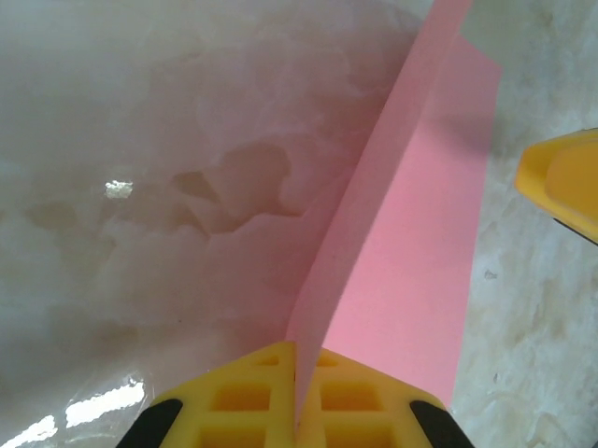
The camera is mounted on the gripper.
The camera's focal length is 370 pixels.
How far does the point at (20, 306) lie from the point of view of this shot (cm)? 9.0cm
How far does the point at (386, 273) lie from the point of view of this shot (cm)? 16.2cm
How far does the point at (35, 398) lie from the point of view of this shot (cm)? 9.4cm
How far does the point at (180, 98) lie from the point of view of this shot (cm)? 10.5cm
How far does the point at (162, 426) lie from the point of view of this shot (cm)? 5.6cm
